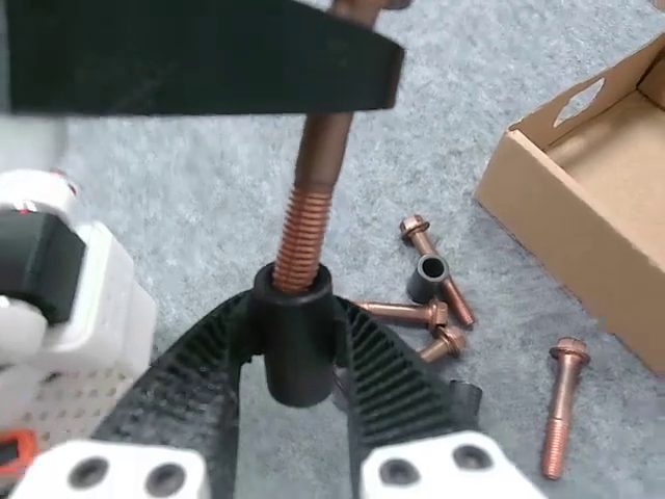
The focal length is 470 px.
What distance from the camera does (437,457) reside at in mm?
79

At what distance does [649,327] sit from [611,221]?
2.38 inches

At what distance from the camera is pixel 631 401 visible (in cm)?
25.2

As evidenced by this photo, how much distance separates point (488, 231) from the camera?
30.2cm

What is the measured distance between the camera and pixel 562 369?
0.252 meters

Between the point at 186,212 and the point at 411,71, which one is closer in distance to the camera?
the point at 186,212

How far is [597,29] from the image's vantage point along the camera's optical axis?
1.326 feet

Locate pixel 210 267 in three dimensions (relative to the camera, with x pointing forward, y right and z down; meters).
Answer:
(0.288, -0.071, 0.015)

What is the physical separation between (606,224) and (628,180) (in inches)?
4.60

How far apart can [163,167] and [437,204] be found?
0.615ft

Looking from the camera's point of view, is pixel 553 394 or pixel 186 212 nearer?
pixel 553 394

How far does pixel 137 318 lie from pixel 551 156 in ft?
0.935

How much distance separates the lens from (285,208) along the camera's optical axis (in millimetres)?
310

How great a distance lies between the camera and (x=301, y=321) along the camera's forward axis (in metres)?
0.118

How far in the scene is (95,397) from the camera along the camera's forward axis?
235 millimetres

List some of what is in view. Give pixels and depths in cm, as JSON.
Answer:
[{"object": "black sleeve", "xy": [298, 336], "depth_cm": 12.0}]

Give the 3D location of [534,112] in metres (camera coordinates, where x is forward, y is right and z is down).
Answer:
(0.276, 0.122, -0.076)

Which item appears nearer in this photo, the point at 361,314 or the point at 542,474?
the point at 361,314
